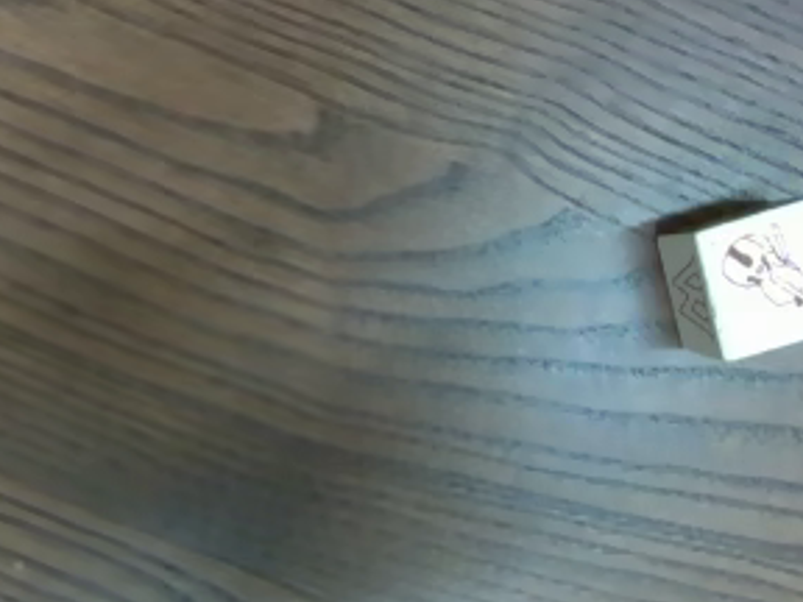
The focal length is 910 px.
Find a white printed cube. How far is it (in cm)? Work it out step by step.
Location: (754, 280)
Edge pixels: (741, 219), (772, 346)
Apparent size = √((772 - 741)² + (346 - 219)²) = 131 px
Real size ≈ 3.0 cm
Distance from the camera = focal length · real size / apparent size = 910 · 3.0 / 131 = 20.8 cm
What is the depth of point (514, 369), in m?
0.239
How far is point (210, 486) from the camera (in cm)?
24.7
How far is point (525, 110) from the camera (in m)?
0.227
